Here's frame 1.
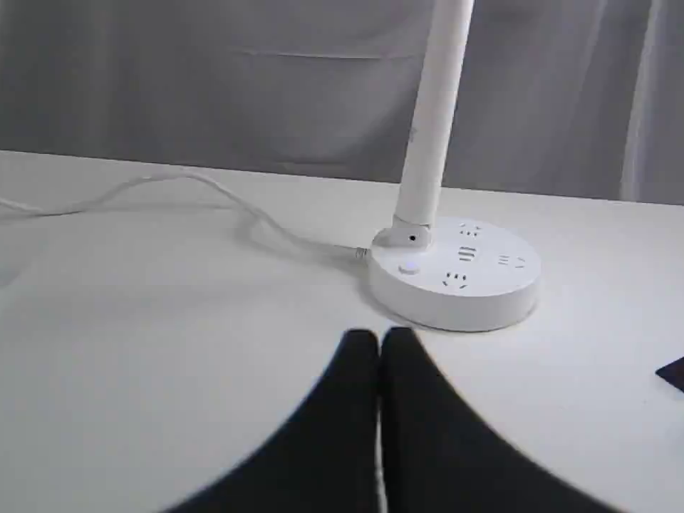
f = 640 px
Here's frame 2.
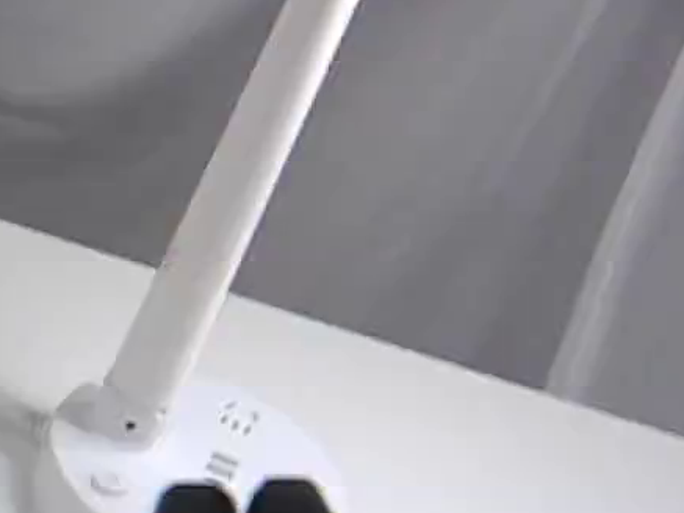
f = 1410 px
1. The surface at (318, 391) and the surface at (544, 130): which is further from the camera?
The surface at (544, 130).
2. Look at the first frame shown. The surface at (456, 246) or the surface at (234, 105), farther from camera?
The surface at (234, 105).
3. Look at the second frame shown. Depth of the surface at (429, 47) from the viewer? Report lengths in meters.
Around 1.57 metres.
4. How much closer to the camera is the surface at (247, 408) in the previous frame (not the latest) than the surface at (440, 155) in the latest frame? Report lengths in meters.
1.20 metres.
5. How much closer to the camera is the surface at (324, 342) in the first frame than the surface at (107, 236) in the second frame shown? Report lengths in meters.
1.21 metres.
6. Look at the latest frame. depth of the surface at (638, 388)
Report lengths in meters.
Around 1.67 metres.
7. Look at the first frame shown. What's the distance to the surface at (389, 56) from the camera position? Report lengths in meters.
Around 1.45 metres.
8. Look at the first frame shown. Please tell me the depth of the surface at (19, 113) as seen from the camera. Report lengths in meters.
Around 1.63 metres.
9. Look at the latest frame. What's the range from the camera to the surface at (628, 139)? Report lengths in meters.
Around 1.58 metres.
